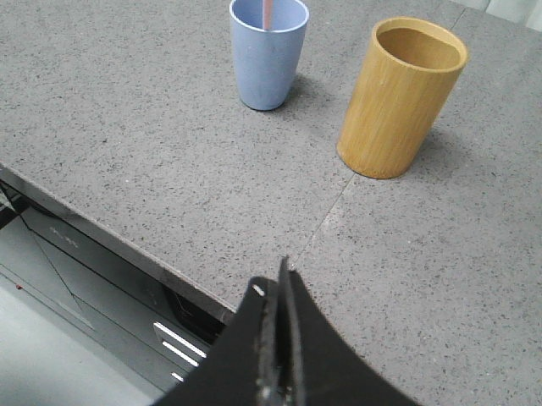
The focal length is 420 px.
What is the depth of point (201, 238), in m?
0.364
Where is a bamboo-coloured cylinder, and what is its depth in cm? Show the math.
Pixel: (429, 52)
Edge pixels: (358, 78), (436, 117)
Size in the image = √((436 − 358)² + (117 − 78)²) = 87 px
Real size ≈ 7.7 cm
Distance from the camera = focal length × real size / size in the image = 420 × 7.7 / 87 = 37.2 cm
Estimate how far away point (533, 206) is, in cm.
42.3
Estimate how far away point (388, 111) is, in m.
0.360
